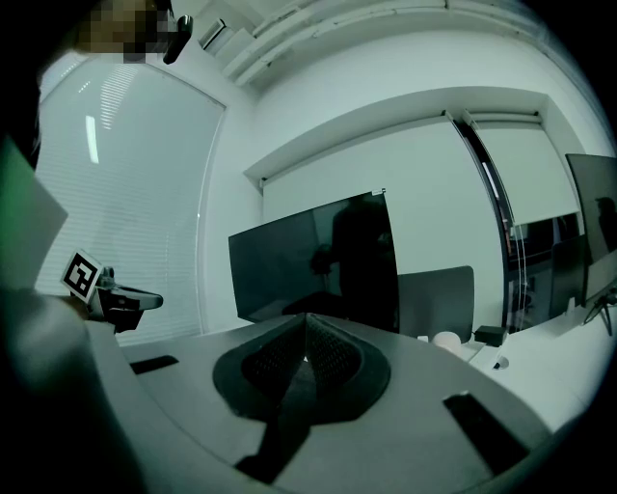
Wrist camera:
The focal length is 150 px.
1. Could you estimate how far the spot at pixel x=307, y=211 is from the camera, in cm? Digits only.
38.2
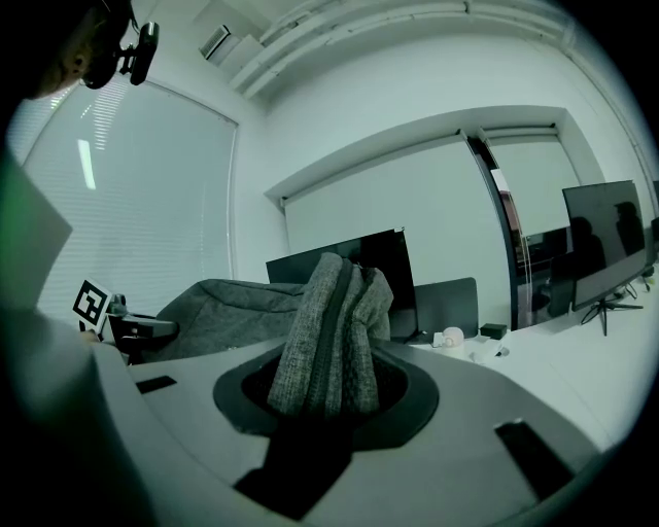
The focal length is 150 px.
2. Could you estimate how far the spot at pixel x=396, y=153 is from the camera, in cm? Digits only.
73.8
